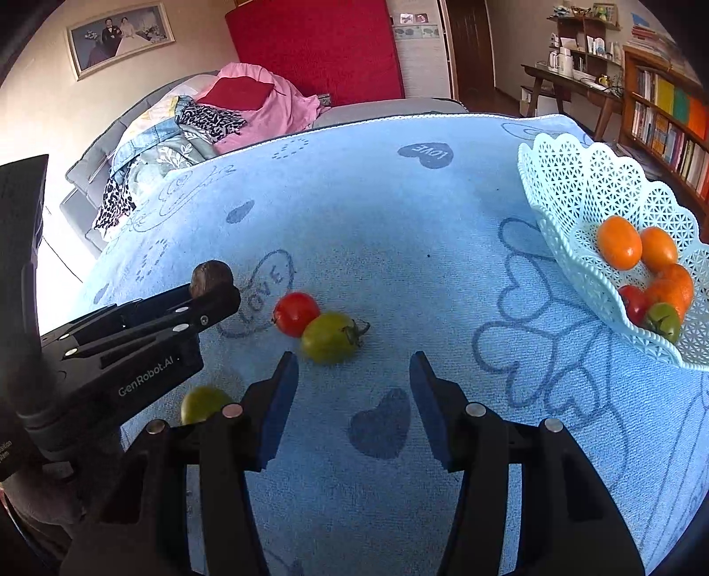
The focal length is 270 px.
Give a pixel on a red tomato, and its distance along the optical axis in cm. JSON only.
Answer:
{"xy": [295, 313], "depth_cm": 15.4}

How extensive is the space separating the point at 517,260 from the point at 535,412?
102 millimetres

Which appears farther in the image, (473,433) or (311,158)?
(311,158)

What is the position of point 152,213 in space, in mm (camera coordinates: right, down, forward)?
(-321, -124, 342)

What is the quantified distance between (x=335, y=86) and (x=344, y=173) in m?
2.885

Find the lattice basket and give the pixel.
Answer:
(576, 177)

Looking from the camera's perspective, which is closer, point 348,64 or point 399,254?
point 399,254

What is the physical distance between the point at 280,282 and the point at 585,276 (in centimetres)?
18.9

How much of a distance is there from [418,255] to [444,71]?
335.0cm

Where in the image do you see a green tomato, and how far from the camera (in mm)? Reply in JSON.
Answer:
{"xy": [330, 336], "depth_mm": 137}

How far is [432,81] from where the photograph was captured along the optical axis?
2.320m

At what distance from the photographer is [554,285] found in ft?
0.465

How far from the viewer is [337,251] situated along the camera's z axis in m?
0.203

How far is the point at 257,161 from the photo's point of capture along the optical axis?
35.8 centimetres

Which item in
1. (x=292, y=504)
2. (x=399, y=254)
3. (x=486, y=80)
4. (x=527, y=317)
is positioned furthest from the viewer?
(x=486, y=80)

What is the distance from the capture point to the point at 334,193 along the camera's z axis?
252 mm

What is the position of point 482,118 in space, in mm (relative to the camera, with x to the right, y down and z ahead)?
(203, -267, 325)

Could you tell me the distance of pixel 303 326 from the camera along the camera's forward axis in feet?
0.507

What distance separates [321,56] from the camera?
6.757ft

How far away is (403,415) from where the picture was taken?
0.125 meters
